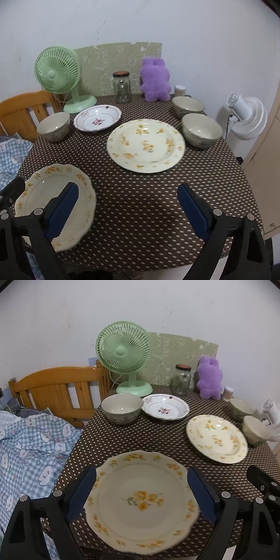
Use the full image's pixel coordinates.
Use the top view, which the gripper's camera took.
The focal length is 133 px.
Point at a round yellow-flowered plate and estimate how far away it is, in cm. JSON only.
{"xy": [146, 146], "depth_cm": 37.2}
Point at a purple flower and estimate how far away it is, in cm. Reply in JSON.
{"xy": [98, 122], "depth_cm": 47.6}
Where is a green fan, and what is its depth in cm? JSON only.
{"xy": [57, 71], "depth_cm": 38.0}
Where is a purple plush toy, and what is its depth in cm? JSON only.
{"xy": [155, 80], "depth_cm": 52.7}
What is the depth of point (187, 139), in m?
0.344
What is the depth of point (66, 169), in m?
0.297
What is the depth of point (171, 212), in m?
0.240
